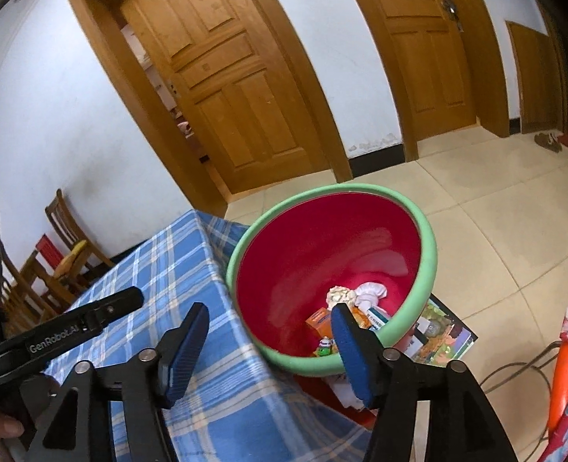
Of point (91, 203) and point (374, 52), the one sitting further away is point (91, 203).
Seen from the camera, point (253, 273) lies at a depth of 33 cm.
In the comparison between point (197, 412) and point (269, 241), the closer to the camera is point (197, 412).
